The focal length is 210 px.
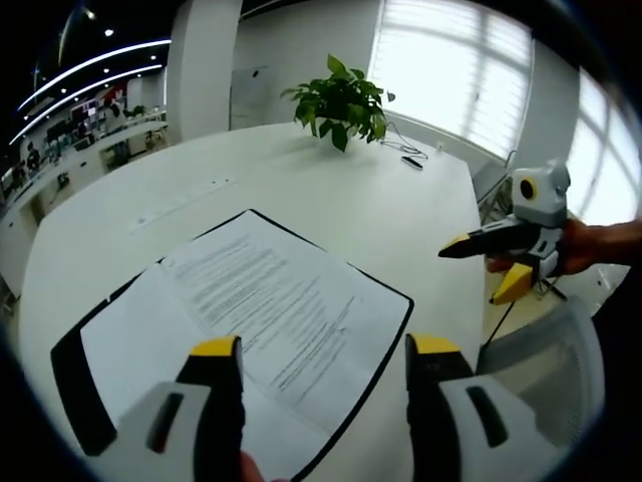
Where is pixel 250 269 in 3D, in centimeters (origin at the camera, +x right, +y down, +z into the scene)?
(-9.4, 3.6, 25.8)

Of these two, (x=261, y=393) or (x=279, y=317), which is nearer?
(x=261, y=393)

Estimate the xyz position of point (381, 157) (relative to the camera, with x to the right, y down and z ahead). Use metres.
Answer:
(0.244, -0.353, 0.818)

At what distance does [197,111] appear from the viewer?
6.230ft

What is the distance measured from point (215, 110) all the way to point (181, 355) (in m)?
2.96

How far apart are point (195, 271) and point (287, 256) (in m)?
0.13

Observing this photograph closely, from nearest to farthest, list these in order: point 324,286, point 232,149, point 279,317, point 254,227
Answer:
point 279,317, point 324,286, point 254,227, point 232,149

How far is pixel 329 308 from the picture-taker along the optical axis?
0.751 feet

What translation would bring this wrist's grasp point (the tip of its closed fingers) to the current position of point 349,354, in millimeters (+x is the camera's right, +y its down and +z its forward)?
(22, 54, 72)

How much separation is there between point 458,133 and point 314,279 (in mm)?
2314

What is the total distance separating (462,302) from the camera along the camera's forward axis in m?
0.27

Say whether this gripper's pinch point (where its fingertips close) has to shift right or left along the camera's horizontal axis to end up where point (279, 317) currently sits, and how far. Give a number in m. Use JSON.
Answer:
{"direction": "left", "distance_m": 0.051}

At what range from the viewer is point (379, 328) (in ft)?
0.70

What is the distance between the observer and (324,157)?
0.69 meters

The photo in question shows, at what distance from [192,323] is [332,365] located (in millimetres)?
154

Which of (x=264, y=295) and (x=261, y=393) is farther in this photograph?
(x=264, y=295)

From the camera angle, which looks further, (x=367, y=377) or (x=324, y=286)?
(x=324, y=286)

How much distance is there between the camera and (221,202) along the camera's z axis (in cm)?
38.8

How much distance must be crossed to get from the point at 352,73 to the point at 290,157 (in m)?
0.44

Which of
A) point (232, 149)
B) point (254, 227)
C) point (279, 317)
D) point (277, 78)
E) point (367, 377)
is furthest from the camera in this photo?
point (277, 78)

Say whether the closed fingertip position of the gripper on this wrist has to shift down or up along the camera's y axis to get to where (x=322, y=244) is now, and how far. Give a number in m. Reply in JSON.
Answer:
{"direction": "up", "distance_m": 0.053}

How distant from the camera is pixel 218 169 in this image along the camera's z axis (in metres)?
0.52

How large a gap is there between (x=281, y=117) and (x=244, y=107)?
30.78 inches

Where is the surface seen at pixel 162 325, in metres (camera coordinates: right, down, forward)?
(-0.182, 0.096, 0.172)

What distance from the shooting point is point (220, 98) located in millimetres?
2061

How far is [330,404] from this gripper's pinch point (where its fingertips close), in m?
0.09

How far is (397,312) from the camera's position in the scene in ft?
0.76
